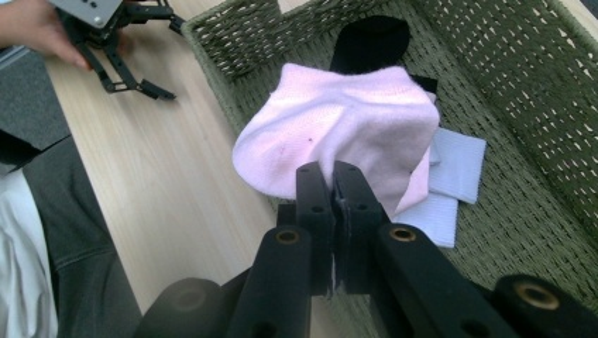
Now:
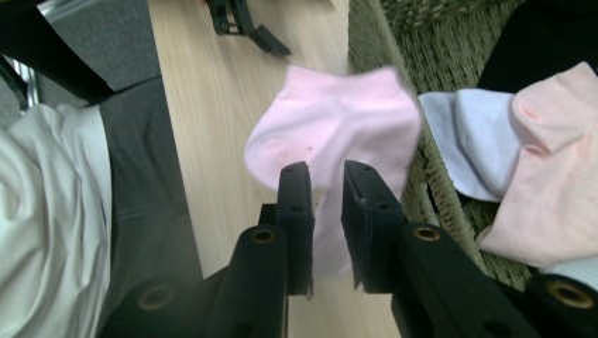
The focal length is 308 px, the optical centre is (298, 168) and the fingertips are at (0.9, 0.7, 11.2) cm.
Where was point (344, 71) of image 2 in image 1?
[218, 105]
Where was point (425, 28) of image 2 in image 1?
[278, 59]
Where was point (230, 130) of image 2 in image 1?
[138, 168]
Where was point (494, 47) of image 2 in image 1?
[330, 64]
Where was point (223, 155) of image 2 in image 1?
[136, 191]
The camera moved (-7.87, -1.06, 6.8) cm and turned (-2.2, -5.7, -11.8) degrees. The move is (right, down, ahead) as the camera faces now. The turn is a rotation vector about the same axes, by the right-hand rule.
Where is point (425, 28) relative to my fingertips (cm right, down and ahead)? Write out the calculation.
In image 1: (278, 59)
Lens distortion: small
Corrected for the turn = (278, 59) rotated by (2.2, 5.7, 11.8) degrees = (333, 47)
Disparity in x = 333 - 425 = -92 px
Pixels from centre = 333 - 298 = 35 px
Depth = (focal length · move right - pixels from centre · move ahead) / disparity = (308 · (-7.87) - 35 · 6.8) / (-92) = (-2423.96 - 238) / (-92) = -2661.96 / (-92) = 28.9 cm
Right of the camera ≈ 12.0 cm
Down from the camera ≈ -13.3 cm
From the fingertips = (right, down, depth) - fingertips = (12.0, -13.3, 28.9) - (0.9, 0.7, 11.2) = (11.1, -14.0, 17.7) cm
Between the fingers? no
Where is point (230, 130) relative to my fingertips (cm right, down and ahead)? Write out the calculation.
In image 1: (138, 168)
Lens distortion: small
Corrected for the turn = (138, 168) rotated by (2.2, 5.7, 11.8) degrees = (179, 128)
Disparity in x = 179 - 230 = -51 px
Pixels from centre = 179 - 298 = -119 px
Depth = (focal length · move right - pixels from centre · move ahead) / disparity = (308 · (-7.87) - (-119) · 6.8) / (-51) = (-2423.96 - (-809.2)) / (-51) = -1614.76 / (-51) = 31.7 cm
Right of the camera = (x - centre x) · depth / focal length = (230 - 298) · 31.7 / 308 = -7.0 cm
Down from the camera = (y - centre y) · depth / focal length = (130 - 168) · 31.7 / 308 = -3.9 cm
From the fingertips = (right, down, depth) - fingertips = (-7.0, -3.9, 31.7) - (0.9, 0.7, 11.2) = (-7.9, -4.6, 20.5) cm
Between the fingers? no
